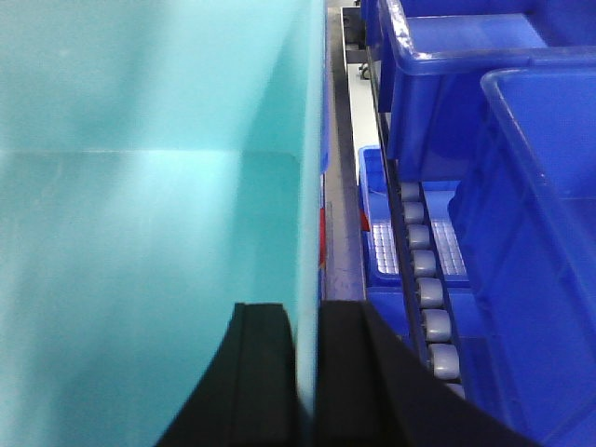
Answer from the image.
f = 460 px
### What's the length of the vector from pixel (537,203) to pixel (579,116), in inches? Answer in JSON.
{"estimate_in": 8}

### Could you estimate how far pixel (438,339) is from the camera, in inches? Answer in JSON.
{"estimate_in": 18}

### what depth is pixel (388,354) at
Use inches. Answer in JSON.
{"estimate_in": 4}

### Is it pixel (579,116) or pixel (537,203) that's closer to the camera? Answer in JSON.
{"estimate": "pixel (537,203)"}

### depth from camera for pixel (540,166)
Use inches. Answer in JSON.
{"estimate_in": 13}

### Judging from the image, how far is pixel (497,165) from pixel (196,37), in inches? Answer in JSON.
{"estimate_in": 12}

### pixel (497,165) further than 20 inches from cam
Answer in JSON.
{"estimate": false}

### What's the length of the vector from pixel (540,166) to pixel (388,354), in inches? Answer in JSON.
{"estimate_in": 11}

